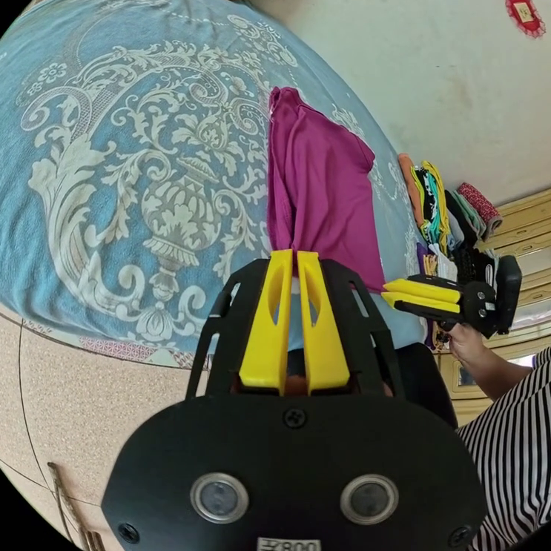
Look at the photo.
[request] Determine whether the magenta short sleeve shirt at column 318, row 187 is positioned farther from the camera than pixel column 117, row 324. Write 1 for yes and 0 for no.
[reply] 1
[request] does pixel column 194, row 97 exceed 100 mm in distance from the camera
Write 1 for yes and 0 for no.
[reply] 1
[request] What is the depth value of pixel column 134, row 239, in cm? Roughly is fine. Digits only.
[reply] 16
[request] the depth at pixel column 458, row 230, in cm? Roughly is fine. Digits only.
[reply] 114
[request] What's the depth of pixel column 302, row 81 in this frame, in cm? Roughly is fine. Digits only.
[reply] 47
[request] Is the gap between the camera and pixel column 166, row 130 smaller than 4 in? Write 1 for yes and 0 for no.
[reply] 0
